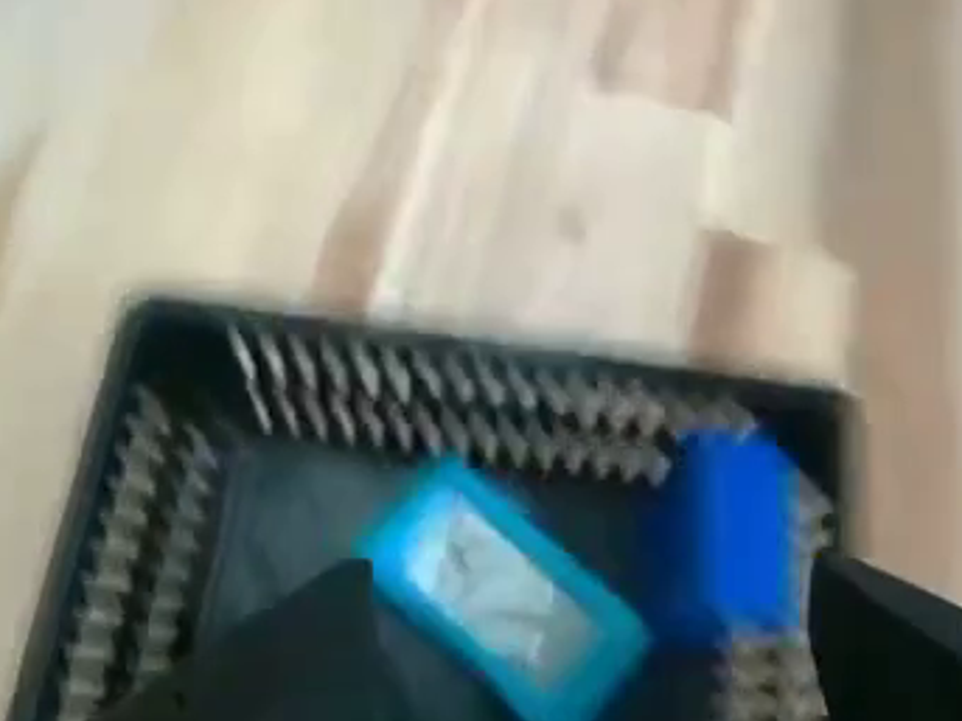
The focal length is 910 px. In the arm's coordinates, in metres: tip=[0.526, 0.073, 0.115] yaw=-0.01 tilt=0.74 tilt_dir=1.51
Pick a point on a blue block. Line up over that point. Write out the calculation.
Blue block: pixel (722, 556)
Going straight down, the gripper lands at: (552, 682)
Offset right in the image ≈ 0.027 m
Offset up in the image ≈ 0.016 m
Image right, in the arm's axes = (cos(yaw), sin(yaw)) = (cos(-0.01), sin(-0.01)) = (1.000, -0.010)
Image up, in the arm's axes = (-sin(yaw), cos(yaw)) = (0.010, 1.000)
Move = offset right × image right + offset up × image up = 0.027 × (1.000, -0.010) + 0.016 × (0.010, 1.000) = (0.027, 0.016) m
Goal = tip + move = (0.526, 0.073) + (0.027, 0.016) = (0.553, 0.089) m
Length of the move = √(0.027² + 0.016²) = 0.031 m
Lined up before the move (within 0.02 m)? 0.031 ≥ 0.02, so no
